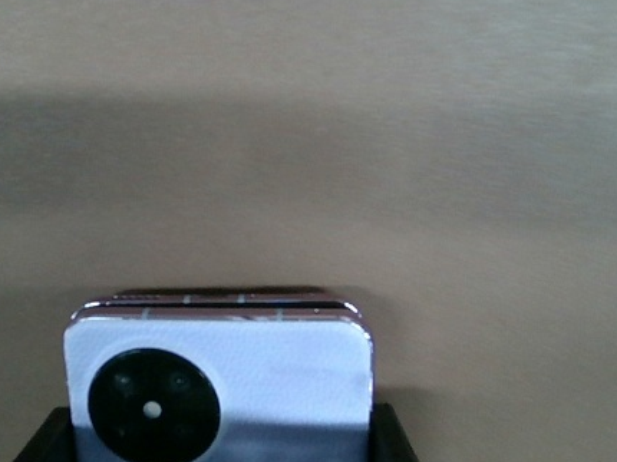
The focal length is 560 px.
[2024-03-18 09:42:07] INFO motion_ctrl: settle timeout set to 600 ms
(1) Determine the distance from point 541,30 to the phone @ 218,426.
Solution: 4.6 in.
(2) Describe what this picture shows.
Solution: A pale folded phone with a large round black camera module is held between dark gripper fingers in front of a plain tan-brown surface with soft bands of shadow.
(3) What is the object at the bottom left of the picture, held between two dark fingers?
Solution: It is a folding smartphone with a pale back and a round black camera module.
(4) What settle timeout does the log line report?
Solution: The log line reports a settle timeout of 600 ms.
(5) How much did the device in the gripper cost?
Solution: The photo can't tell us its price.
